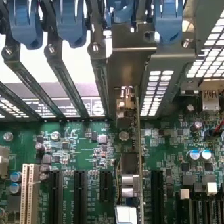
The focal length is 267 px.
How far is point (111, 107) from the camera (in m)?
0.190
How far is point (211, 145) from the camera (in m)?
0.219
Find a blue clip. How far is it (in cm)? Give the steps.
Location: (26, 21)
Edge pixels: (10, 24), (39, 20)
Apparent size = √((39 - 10)² + (24 - 20)²) = 29 px
Real size ≈ 1.2 cm
Distance = focal length · real size / apparent size = 267 · 1.2 / 29 = 11.0 cm
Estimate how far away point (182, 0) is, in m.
0.104
